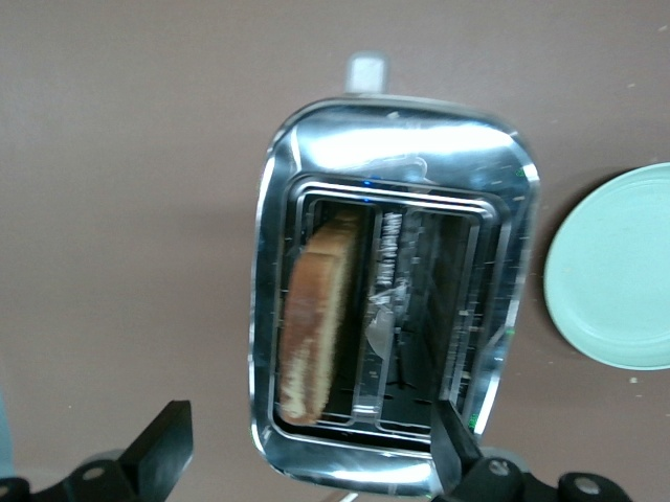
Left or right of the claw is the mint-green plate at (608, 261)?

right

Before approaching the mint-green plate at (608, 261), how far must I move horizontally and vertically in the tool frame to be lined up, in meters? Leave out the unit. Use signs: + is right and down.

0.270, -0.036

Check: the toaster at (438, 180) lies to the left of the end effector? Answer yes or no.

no

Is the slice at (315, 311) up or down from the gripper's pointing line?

up

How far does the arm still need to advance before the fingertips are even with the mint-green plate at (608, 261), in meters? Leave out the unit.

0.228

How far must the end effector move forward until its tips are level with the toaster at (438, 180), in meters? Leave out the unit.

0.055

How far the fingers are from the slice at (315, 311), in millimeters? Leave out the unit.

43

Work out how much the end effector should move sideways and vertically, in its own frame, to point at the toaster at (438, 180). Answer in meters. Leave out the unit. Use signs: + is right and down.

0.062, -0.097

